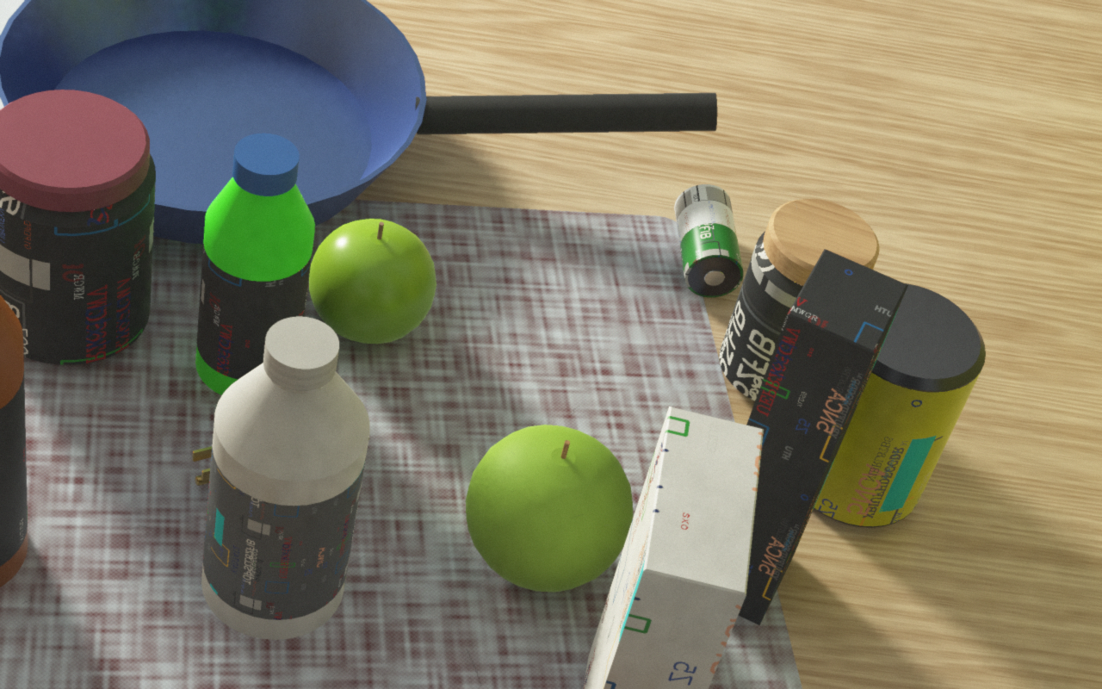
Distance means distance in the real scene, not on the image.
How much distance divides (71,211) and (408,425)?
201mm

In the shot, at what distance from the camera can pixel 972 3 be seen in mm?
1351

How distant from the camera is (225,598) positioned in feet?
2.795

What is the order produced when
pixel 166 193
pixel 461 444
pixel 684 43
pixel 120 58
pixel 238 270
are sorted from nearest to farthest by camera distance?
pixel 238 270 < pixel 461 444 < pixel 166 193 < pixel 120 58 < pixel 684 43

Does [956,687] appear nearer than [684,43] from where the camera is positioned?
Yes

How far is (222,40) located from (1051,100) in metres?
0.551

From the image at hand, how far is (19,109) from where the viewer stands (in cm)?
90.8

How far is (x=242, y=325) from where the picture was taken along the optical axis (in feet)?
3.034

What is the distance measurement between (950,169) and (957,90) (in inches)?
3.47

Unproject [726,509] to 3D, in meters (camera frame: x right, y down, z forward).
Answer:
(0.067, 0.064, 0.734)

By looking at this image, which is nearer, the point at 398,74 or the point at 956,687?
the point at 956,687

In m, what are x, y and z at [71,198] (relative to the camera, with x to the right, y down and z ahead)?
(-0.221, -0.067, 0.878)

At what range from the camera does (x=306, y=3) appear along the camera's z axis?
3.802ft

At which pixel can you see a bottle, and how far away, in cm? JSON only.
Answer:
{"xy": [284, 487], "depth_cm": 78.9}

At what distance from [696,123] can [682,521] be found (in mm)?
412

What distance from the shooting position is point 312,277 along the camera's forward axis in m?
0.981

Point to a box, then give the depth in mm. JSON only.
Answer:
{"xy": [811, 406], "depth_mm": 819}

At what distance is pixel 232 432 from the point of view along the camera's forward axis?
2.595 ft

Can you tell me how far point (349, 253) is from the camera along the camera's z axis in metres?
0.968
